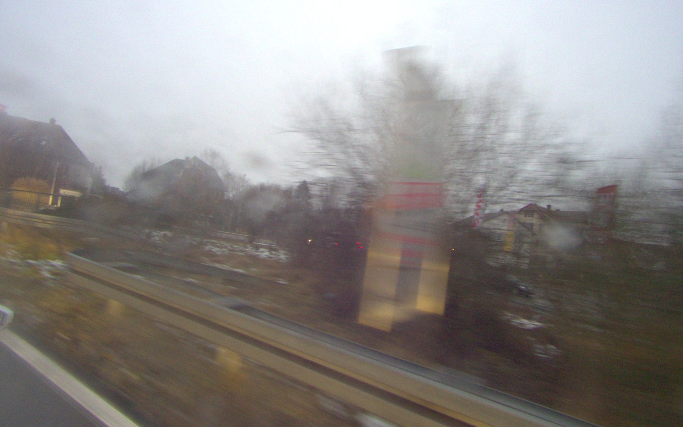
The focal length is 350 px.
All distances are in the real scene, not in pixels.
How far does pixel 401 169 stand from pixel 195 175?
79.1 feet

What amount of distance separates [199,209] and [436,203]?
77.7ft

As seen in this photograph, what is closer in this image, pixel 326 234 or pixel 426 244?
pixel 426 244

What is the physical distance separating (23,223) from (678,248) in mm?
11805

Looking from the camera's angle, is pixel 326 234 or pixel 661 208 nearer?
pixel 661 208

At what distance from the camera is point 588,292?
2.87m

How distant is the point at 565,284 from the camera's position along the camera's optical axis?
336 centimetres

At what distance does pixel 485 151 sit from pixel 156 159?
40.9 metres

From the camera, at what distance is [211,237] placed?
25.2 meters

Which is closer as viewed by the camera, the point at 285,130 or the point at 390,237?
the point at 390,237

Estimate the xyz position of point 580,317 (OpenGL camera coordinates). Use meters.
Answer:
(2.12, -0.81, -3.13)

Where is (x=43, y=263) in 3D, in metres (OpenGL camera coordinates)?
(-6.23, -0.80, -7.31)

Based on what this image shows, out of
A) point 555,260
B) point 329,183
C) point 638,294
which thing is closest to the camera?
point 638,294

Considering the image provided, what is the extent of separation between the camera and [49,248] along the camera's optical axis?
7.80 metres

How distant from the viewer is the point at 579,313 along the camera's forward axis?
3.01 meters

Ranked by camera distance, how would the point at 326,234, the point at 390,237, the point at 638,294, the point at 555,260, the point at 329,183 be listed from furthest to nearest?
the point at 329,183
the point at 326,234
the point at 555,260
the point at 638,294
the point at 390,237

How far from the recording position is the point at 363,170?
722 cm

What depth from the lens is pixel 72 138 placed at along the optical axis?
85.9ft

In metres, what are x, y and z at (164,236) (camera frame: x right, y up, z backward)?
(-10.16, -0.75, -19.96)

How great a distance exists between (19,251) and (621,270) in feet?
33.2

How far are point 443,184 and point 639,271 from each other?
1.77m

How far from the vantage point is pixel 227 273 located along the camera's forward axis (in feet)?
33.2

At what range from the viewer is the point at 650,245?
11.0 ft
